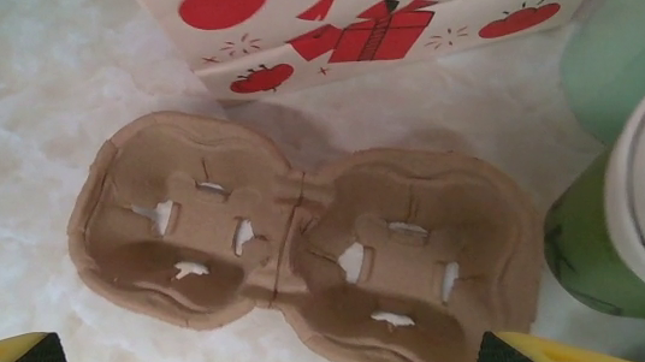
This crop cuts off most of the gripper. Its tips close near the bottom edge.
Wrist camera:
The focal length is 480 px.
the brown pulp cup carrier @ (391, 254) lateral displacement from the gripper axis ... 64 mm to the right.
the brown pulp cup carrier @ (391, 254) depth along approach from the fingertips ... 139 mm.
